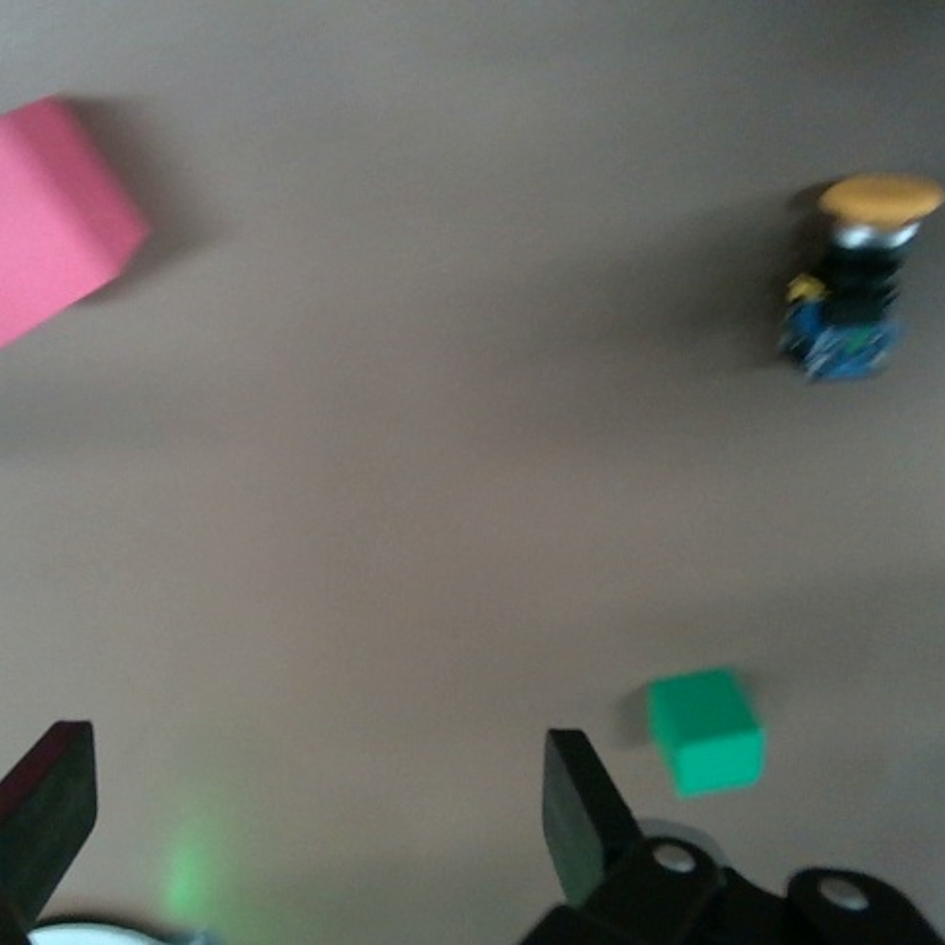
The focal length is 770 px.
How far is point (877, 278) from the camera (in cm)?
30.9
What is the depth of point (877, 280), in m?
0.309
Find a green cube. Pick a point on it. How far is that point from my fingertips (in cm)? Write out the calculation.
Where the fingertips would meet: at (320, 769), depth ~ 16.4 cm
Green cube: at (705, 729), depth ~ 44.3 cm
Forward = object depth - fingertip depth = 44.3 - 16.4 = 27.9 cm
Right of the fingertips ~ 20.7 cm
Down from the fingertips ~ 8.3 cm
Total distance = sqrt(forward**2 + right**2 + down**2) = sqrt(27.9**2 + 20.7**2 + 8.3**2) = 35.7 cm
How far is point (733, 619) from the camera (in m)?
0.449
